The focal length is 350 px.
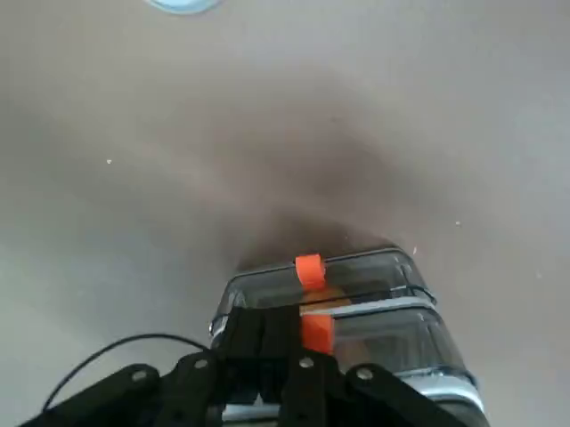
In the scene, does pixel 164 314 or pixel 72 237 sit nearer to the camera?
pixel 72 237

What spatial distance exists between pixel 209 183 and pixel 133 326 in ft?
0.484

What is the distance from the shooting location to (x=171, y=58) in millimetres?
183

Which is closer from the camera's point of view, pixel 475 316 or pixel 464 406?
pixel 464 406

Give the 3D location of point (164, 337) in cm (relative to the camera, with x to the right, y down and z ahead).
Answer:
(-10.1, 9.9, 28.1)

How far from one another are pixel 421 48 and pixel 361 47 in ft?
0.101

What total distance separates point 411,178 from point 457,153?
0.093 ft

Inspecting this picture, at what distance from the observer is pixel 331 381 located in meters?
0.098

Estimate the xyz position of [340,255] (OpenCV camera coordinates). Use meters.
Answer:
(0.036, 0.026, 0.234)

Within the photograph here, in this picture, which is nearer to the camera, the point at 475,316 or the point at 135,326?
the point at 475,316

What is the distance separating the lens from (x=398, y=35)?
6.78 inches

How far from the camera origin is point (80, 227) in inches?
9.30

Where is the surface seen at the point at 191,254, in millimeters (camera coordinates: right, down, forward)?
(-67, 26, 242)

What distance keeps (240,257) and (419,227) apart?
0.121 m

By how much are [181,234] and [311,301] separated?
101mm

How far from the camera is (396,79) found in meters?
0.182

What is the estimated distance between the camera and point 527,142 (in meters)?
0.193

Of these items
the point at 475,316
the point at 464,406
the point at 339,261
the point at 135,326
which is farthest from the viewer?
the point at 135,326

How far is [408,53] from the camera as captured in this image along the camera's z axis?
0.176m

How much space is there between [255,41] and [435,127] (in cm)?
10.8

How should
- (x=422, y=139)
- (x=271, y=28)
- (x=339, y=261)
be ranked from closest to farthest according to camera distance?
(x=271, y=28) → (x=422, y=139) → (x=339, y=261)

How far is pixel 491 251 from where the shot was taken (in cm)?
22.7

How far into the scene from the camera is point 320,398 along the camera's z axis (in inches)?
3.35
